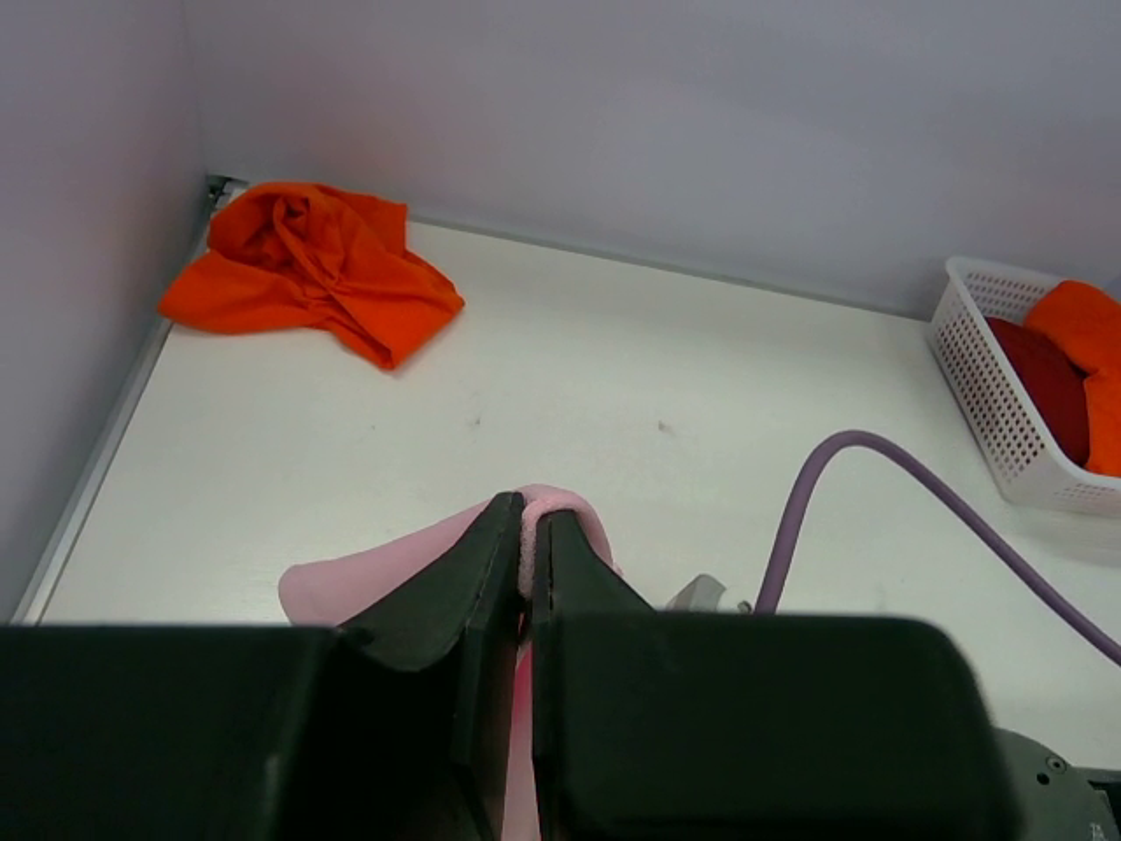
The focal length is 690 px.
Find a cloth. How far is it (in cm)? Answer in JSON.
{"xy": [305, 254], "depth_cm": 64.4}
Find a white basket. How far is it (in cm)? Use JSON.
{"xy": [1034, 473], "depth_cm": 70.3}
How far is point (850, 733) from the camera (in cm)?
3.1
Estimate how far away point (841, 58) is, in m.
0.691
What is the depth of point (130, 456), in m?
0.540
